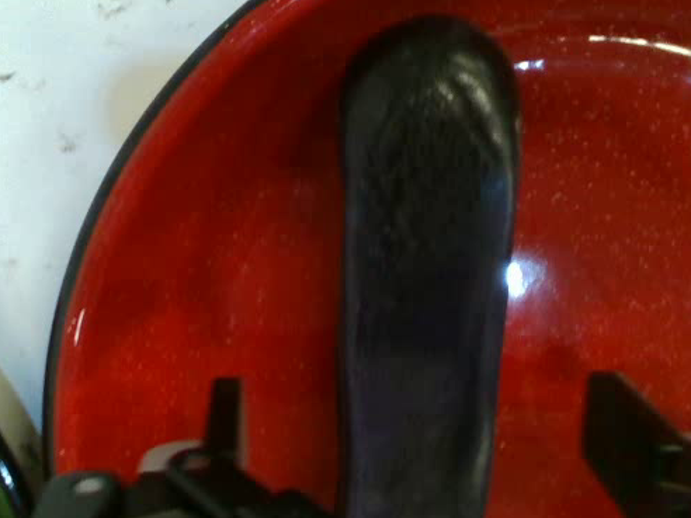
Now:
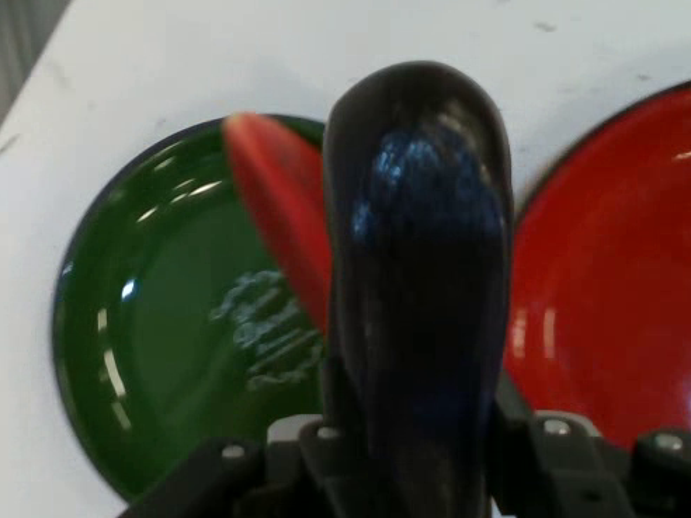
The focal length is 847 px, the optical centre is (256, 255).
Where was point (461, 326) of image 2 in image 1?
moved
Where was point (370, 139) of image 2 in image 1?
moved
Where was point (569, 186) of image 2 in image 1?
[137, 231]
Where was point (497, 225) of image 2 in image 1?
moved
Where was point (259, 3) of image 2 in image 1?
out of view
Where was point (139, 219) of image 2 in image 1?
out of view
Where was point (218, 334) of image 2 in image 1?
out of view
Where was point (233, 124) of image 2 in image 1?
out of view
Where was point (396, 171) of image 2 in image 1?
moved
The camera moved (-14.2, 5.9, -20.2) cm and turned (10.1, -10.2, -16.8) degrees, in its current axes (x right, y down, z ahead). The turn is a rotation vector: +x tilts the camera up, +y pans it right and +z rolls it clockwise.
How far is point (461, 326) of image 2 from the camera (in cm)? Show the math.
Same point in image 1: it moved, so can't triangulate
Depth ≈ 14.8 cm
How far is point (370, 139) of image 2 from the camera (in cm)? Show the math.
Same point in image 1: it moved, so can't triangulate
Depth ≈ 14.6 cm
